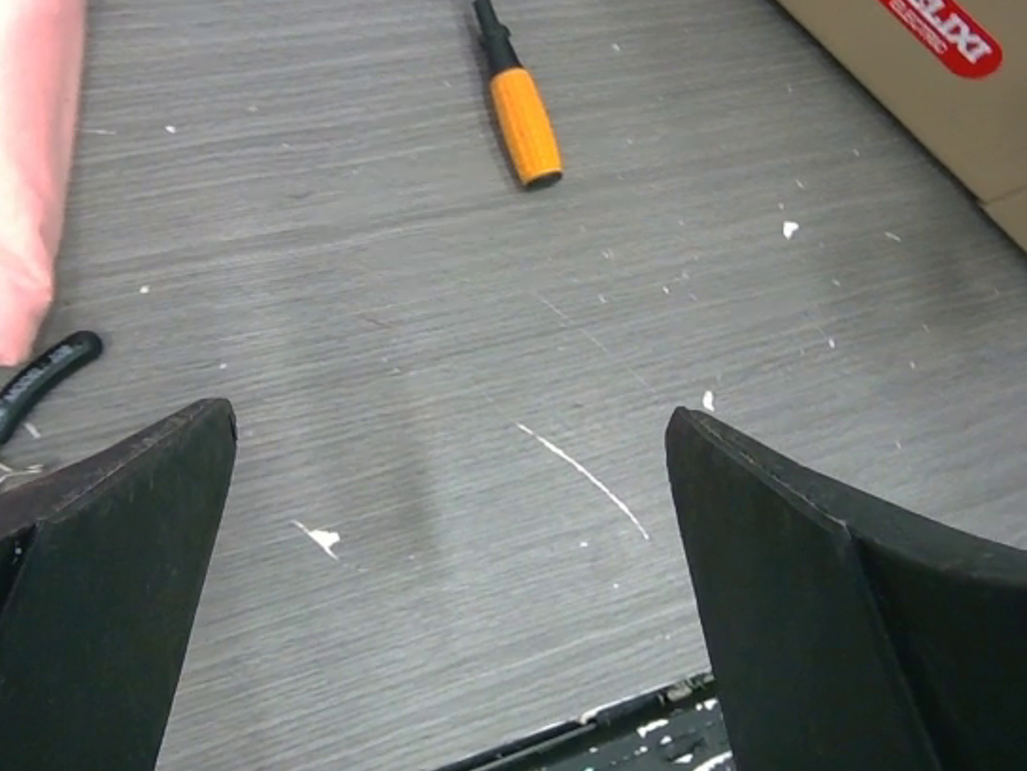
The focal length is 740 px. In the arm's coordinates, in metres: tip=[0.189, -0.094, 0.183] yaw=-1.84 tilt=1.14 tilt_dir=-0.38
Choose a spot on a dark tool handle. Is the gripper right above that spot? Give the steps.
Dark tool handle: pixel (78, 348)
Going straight down, the gripper lands at: (359, 468)
Offset right in the image ≈ -0.111 m
Offset up in the image ≈ 0.042 m
Image right, in the arm's axes = (cos(yaw), sin(yaw)) = (cos(-1.84), sin(-1.84)) = (-0.266, -0.964)
Image up, in the arm's axes = (-sin(yaw), cos(yaw)) = (0.964, -0.266)
Move = offset right * image right + offset up * image up = -0.111 * (-0.266, -0.964) + 0.042 * (0.964, -0.266) = (0.070, 0.096) m
New position = tip + move = (0.189, -0.094) + (0.070, 0.096) = (0.259, 0.002) m
Distance to move = sqrt(0.070^2 + 0.096^2) = 0.119 m
Lined up (within 0.02 m)? 0.119 >= 0.02, so no
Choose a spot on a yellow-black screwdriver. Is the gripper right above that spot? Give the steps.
Yellow-black screwdriver: pixel (523, 121)
Going straight down, the gripper lands at: (359, 468)
Offset right in the image ≈ 0.066 m
Offset up in the image ≈ 0.156 m
Image right, in the arm's axes = (cos(yaw), sin(yaw)) = (cos(-1.84), sin(-1.84)) = (-0.266, -0.964)
Image up, in the arm's axes = (-sin(yaw), cos(yaw)) = (0.964, -0.266)
Move = offset right * image right + offset up * image up = 0.066 * (-0.266, -0.964) + 0.156 * (0.964, -0.266) = (0.133, -0.105) m
New position = tip + move = (0.189, -0.094) + (0.133, -0.105) = (0.322, -0.199) m
Distance to move = sqrt(0.133^2 + (-0.105)^2) = 0.169 m
Lined up (within 0.02 m)? 0.169 >= 0.02, so no
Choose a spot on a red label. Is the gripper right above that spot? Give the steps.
Red label: pixel (942, 27)
Going straight down, the gripper lands at: (359, 468)
Offset right in the image ≈ 0.258 m
Offset up in the image ≈ 0.206 m
Image right, in the arm's axes = (cos(yaw), sin(yaw)) = (cos(-1.84), sin(-1.84)) = (-0.266, -0.964)
Image up, in the arm's axes = (-sin(yaw), cos(yaw)) = (0.964, -0.266)
Move = offset right * image right + offset up * image up = 0.258 * (-0.266, -0.964) + 0.206 * (0.964, -0.266) = (0.130, -0.304) m
New position = tip + move = (0.189, -0.094) + (0.130, -0.304) = (0.319, -0.398) m
Distance to move = sqrt(0.130^2 + (-0.304)^2) = 0.331 m
Lined up (within 0.02 m)? 0.331 >= 0.02, so no
